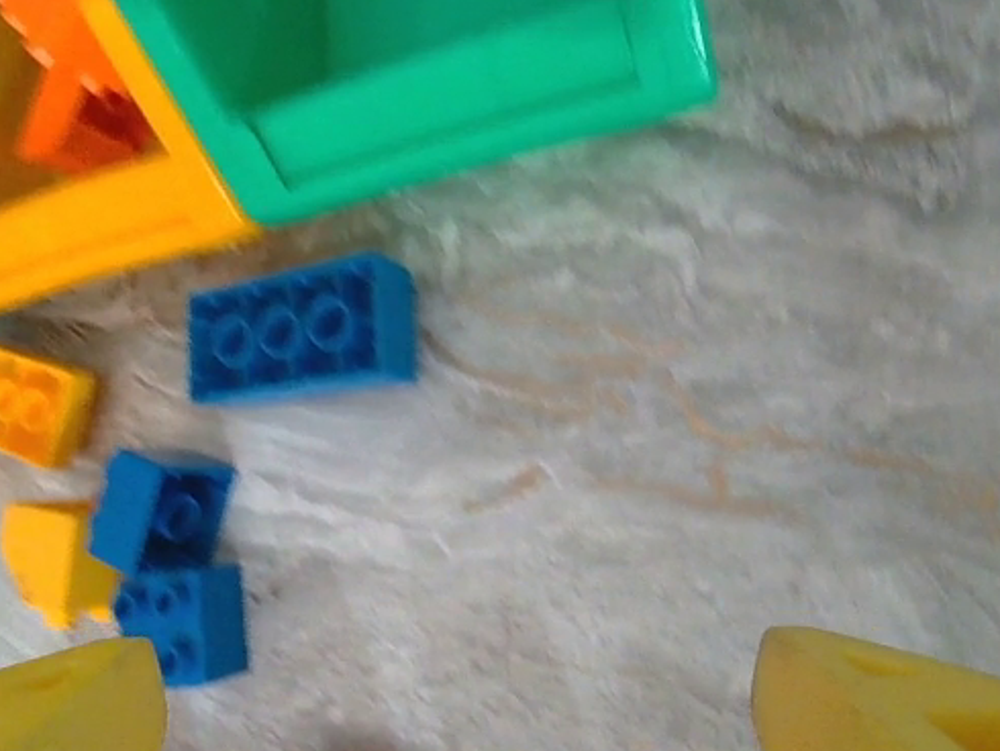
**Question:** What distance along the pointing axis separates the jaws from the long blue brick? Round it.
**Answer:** 13 centimetres.

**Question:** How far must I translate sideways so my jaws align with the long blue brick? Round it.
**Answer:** Left by 4 centimetres.

